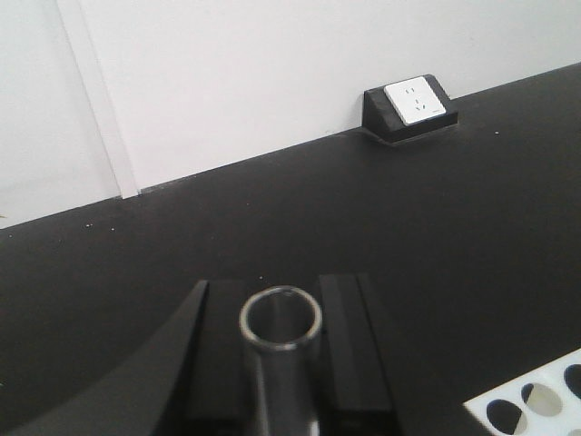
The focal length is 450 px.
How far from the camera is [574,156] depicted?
692 mm

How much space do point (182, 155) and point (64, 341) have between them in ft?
1.103

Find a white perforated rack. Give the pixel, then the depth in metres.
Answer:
(536, 403), 0.283 metres

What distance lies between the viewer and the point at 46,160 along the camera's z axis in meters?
0.630

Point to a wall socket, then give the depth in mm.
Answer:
[414,102], 792 mm

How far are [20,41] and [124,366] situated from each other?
0.592 m

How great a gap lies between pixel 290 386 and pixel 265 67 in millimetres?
663

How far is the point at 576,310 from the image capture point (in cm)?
45.3

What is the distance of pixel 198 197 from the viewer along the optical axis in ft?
2.231

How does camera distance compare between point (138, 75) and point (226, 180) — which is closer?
point (138, 75)

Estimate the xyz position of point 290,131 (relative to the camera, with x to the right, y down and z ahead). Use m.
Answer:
(0.018, -0.118, 0.781)

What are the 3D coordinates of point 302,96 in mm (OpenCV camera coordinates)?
(37, -173, 757)

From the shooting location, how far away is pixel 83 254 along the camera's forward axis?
23.08 inches

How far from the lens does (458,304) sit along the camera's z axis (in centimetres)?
46.9

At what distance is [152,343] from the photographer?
89 millimetres

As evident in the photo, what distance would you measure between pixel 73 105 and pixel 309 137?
38.4 centimetres

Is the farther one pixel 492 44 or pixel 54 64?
pixel 492 44

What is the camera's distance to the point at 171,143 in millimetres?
698

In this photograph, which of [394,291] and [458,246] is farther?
[458,246]
